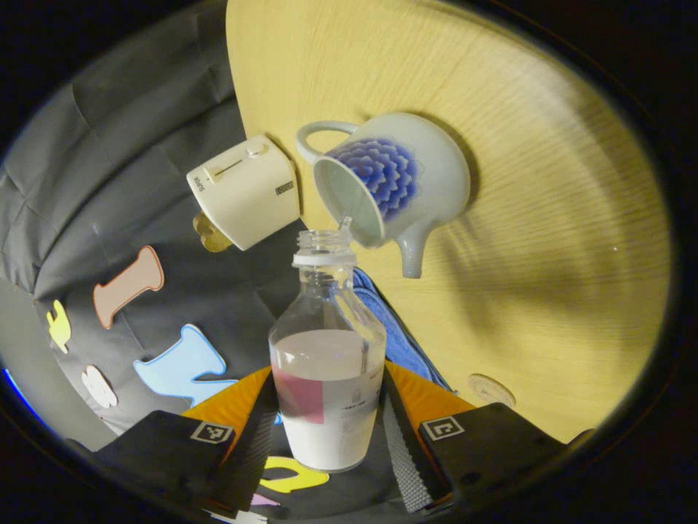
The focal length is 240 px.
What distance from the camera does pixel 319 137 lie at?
0.201m

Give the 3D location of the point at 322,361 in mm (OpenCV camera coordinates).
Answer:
(-10, 49, 91)

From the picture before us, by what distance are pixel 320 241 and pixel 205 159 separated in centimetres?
65.9

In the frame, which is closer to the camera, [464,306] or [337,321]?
[337,321]

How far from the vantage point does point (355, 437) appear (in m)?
0.098

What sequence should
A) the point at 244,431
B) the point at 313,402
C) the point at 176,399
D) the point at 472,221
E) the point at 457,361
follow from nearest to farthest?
the point at 244,431, the point at 313,402, the point at 472,221, the point at 457,361, the point at 176,399

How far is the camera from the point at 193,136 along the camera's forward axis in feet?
1.499

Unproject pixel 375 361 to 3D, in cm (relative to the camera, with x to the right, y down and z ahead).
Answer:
(1.4, 5.4, 10.2)

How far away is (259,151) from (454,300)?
343mm

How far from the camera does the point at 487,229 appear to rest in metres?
0.144

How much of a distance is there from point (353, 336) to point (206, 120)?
2.380 ft

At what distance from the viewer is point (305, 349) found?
94 millimetres

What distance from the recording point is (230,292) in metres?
0.491

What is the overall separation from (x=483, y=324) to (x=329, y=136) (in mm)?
257

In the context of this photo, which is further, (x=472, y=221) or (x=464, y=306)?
(x=464, y=306)

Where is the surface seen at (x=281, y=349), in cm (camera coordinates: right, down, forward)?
(-3.1, 4.7, 9.8)

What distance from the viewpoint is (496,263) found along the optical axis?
0.154 metres

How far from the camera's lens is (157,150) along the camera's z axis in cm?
41.7

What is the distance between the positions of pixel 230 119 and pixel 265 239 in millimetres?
431

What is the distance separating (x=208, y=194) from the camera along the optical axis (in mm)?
272

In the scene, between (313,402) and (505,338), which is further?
(505,338)

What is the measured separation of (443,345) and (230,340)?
17.81 inches

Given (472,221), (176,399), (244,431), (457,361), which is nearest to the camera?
(244,431)
